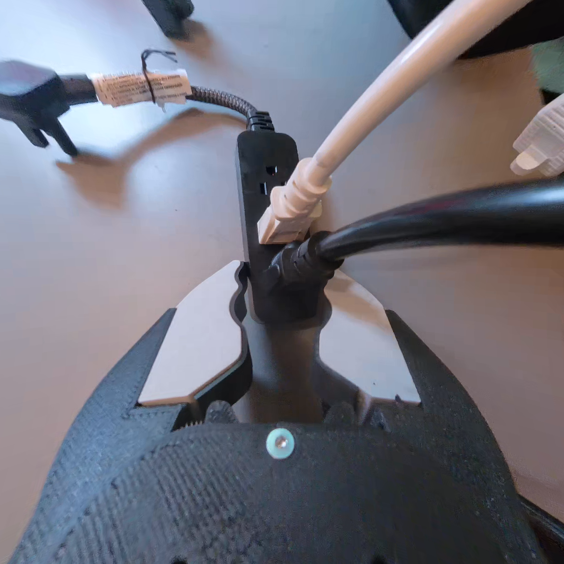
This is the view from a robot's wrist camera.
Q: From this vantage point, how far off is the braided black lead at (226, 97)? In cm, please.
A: Roughly 16.9 cm from the viewpoint.
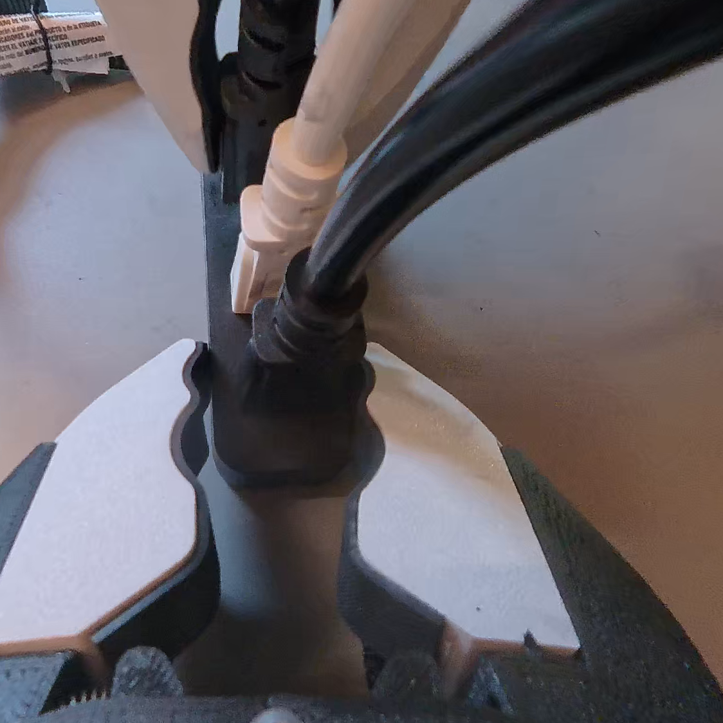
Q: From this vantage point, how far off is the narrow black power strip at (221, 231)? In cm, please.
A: Roughly 14.5 cm from the viewpoint.
